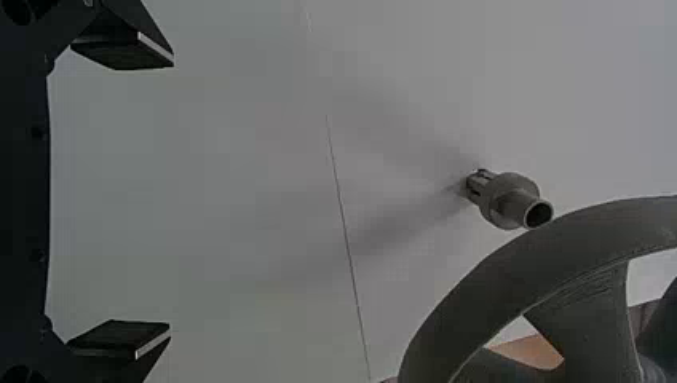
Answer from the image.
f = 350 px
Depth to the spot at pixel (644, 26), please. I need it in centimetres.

46.6

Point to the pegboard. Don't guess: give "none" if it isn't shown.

none

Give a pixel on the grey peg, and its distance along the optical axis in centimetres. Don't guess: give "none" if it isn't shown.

(511, 200), 38.3 cm

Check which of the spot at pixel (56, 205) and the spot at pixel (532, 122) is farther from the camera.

spot at pixel (532, 122)

